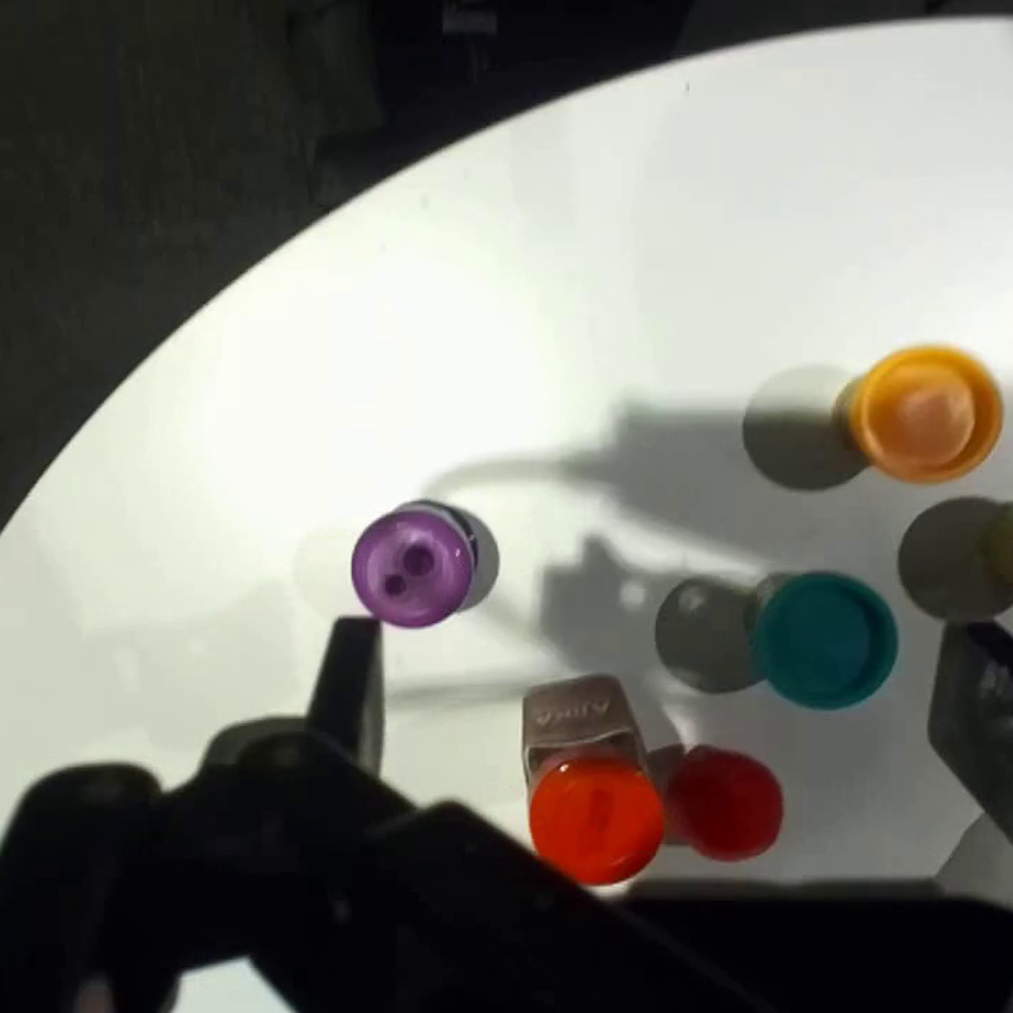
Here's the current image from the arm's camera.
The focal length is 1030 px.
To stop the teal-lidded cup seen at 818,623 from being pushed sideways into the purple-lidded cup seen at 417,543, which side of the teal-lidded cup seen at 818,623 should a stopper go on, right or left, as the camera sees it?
left
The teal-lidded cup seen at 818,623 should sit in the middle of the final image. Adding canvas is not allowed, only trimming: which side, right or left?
left
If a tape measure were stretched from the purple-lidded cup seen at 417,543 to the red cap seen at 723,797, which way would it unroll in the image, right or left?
right
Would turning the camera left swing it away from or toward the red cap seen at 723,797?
away from
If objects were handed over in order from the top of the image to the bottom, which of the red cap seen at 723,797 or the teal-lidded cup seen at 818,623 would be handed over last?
the red cap
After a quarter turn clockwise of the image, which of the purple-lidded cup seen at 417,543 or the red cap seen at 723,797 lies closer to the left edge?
the red cap
